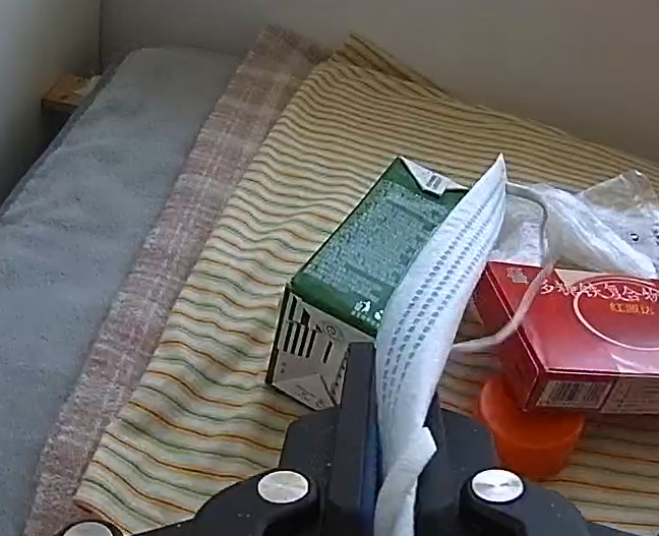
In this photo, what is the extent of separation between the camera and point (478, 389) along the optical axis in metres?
0.28

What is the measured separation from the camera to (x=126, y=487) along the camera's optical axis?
21.4cm

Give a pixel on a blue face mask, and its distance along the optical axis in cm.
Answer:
(432, 315), 10.9 cm

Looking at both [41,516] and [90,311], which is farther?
[90,311]

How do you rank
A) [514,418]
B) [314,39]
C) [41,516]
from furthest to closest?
[314,39], [514,418], [41,516]

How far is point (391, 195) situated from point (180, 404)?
0.413 ft

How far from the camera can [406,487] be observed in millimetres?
83

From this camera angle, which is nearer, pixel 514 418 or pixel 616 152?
pixel 514 418

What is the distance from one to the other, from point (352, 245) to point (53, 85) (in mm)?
343

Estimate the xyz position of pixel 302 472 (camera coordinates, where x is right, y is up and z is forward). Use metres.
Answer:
(-0.004, -0.029, 0.087)

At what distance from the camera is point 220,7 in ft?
1.59

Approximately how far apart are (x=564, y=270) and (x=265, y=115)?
23.2 cm

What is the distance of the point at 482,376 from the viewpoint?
11.25 inches

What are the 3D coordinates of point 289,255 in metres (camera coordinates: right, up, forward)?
(-0.021, 0.006, 0.323)

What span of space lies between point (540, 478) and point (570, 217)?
0.15m

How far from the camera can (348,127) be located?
426 millimetres

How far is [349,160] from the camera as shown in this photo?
0.40 meters

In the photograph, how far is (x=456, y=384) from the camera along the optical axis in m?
0.28
